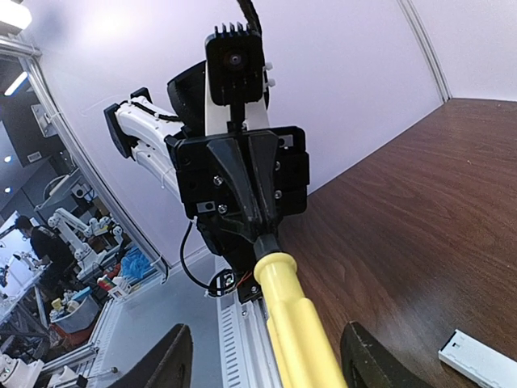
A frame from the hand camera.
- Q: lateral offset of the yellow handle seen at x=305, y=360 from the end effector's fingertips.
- Right: 1.1 cm.
